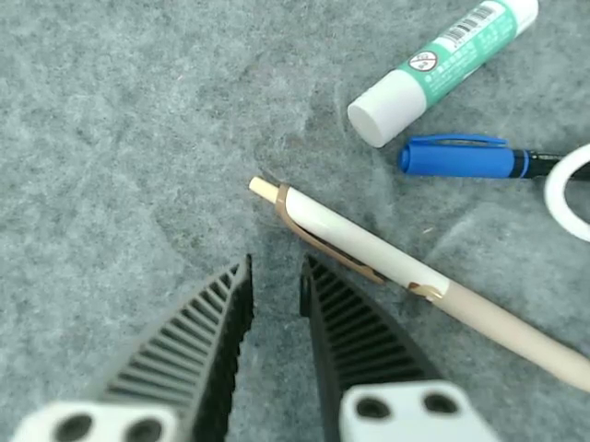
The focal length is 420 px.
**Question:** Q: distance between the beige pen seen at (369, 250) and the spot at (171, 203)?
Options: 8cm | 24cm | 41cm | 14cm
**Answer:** 8cm

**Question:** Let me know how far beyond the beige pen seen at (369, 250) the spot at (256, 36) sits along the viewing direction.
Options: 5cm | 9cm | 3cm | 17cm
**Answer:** 3cm

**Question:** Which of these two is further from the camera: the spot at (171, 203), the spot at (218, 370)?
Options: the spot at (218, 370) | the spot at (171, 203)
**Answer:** the spot at (171, 203)

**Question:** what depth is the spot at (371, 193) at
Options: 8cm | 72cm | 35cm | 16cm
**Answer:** 16cm

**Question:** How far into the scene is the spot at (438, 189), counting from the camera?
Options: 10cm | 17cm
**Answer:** 17cm

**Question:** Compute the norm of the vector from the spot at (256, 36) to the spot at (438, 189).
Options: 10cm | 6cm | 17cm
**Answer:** 10cm

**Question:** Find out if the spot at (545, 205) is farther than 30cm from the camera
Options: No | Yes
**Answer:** No

